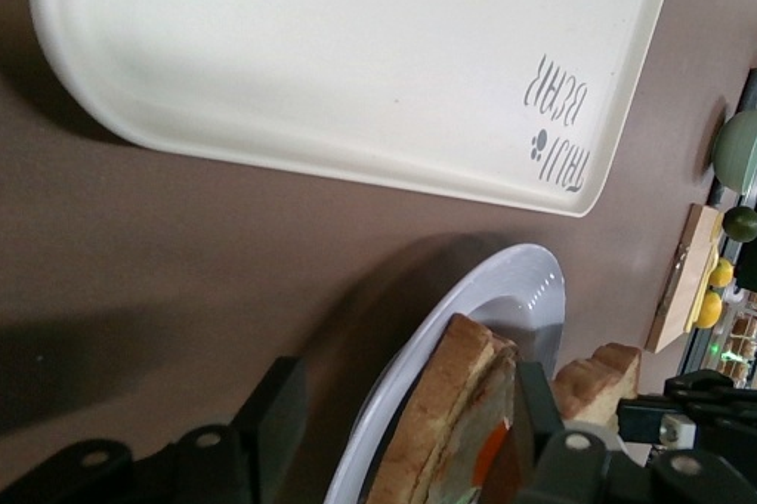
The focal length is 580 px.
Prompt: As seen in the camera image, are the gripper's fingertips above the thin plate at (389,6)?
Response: no

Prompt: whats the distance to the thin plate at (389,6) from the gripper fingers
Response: 13.4 cm

